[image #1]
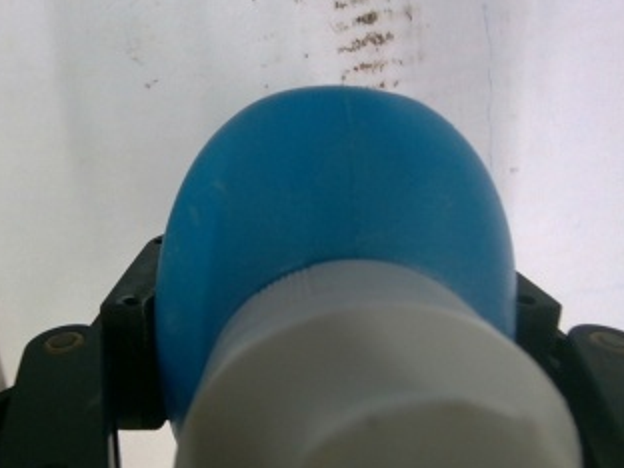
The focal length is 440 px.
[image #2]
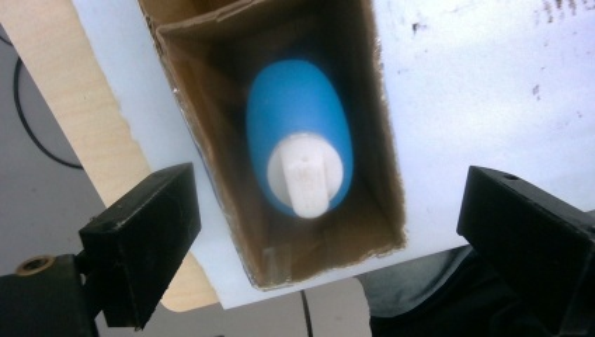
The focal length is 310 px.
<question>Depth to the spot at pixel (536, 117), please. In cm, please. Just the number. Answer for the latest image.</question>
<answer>31.8</answer>
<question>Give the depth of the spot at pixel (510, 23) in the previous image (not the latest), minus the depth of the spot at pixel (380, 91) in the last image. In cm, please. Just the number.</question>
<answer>8.3</answer>
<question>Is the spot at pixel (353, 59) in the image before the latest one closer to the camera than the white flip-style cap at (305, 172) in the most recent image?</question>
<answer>no</answer>
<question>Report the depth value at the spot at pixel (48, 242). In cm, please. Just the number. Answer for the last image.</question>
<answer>110.3</answer>
